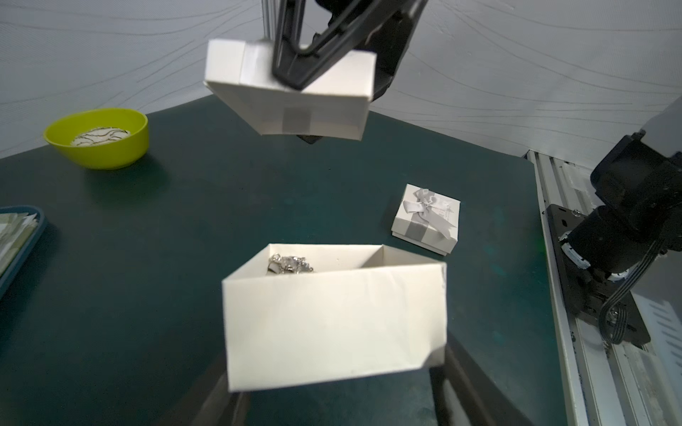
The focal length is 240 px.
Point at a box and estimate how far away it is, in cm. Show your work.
Location: (349, 320)
Endpoints: (224, 319), (445, 304)
Size in pixels = sqrt((445 - 224)^2 + (319 - 304)^2) = 222 px
Actual size: about 6.1 cm
Depth = focal length * actual size / size in pixels = 240 * 6.1 / 222 = 6.6 cm
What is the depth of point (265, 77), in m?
0.106
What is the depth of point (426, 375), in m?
0.206
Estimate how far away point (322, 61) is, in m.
0.101
